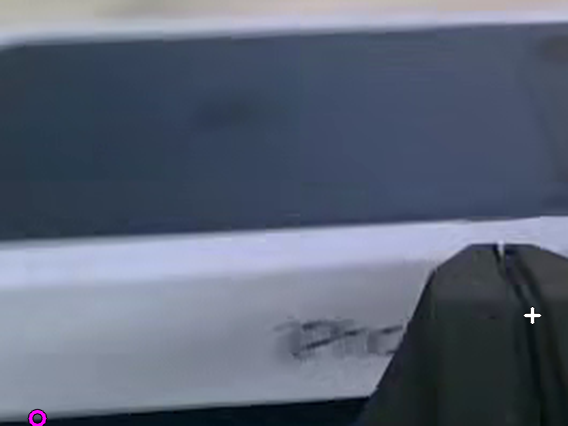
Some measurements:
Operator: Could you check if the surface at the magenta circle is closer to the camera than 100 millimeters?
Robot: no
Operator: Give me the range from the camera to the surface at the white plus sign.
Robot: 72 millimeters
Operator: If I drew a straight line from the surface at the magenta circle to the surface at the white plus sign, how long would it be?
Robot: 80 millimeters
